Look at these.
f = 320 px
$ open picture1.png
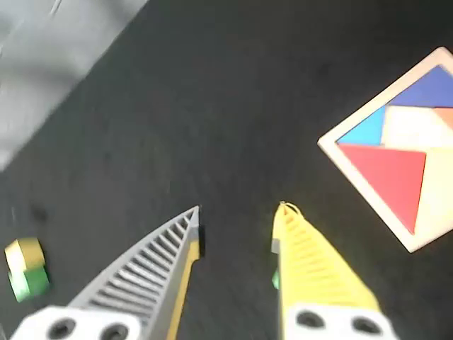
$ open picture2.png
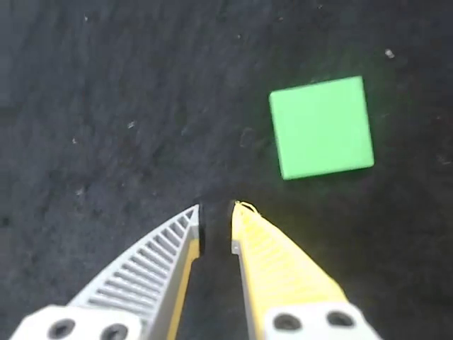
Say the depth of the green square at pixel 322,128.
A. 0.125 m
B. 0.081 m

A

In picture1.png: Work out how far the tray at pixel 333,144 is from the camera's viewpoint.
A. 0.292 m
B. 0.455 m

A

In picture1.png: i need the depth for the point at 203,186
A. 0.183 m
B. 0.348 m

B

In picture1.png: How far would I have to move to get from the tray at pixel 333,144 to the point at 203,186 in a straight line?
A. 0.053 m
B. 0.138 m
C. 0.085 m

B

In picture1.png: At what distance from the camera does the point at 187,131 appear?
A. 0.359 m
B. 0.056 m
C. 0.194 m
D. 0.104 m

A

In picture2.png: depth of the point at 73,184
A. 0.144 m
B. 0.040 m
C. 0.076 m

A

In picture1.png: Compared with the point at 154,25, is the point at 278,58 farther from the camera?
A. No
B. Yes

A

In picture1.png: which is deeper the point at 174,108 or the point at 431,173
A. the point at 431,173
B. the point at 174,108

B

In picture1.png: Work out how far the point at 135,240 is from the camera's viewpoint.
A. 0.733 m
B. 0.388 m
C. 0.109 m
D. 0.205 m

B

